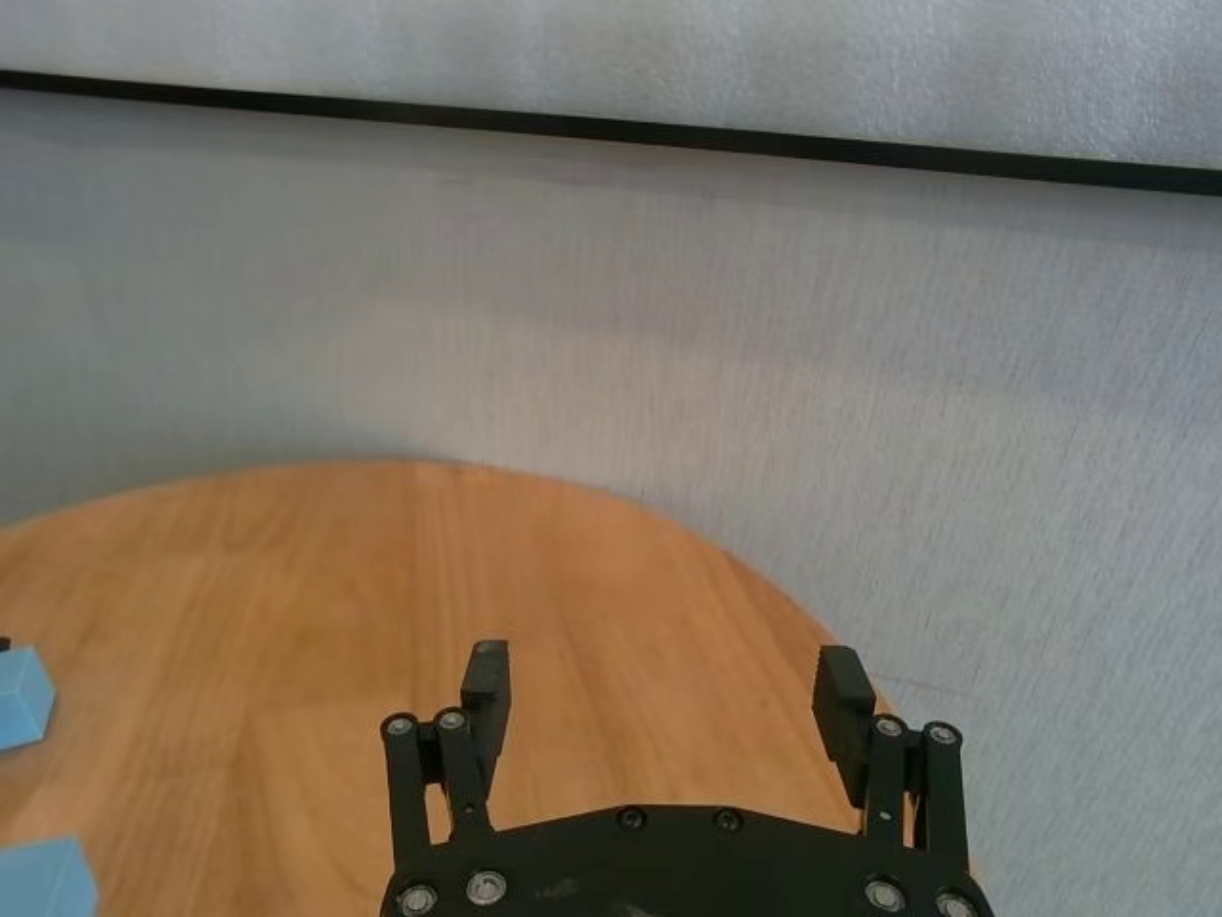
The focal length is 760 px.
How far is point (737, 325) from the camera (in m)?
0.472
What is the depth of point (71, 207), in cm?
57.0
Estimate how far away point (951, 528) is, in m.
0.491
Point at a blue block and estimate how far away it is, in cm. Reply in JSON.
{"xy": [27, 692], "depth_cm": 32.4}
